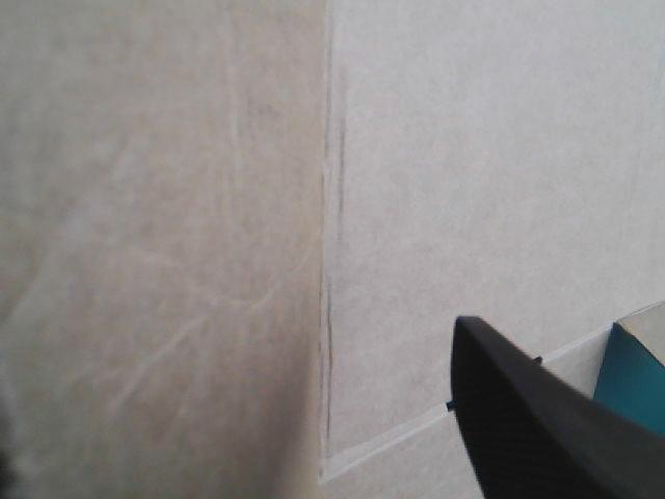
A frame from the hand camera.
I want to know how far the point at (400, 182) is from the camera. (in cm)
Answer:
15.5 cm
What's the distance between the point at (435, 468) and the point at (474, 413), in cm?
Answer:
11.8 cm
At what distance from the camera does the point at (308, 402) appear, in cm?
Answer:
14.8 cm
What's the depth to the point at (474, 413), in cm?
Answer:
10.4 cm
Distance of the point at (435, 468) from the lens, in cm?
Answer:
20.6 cm
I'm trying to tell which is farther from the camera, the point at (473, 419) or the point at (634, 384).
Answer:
the point at (634, 384)
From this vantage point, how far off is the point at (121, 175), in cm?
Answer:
9.2 cm
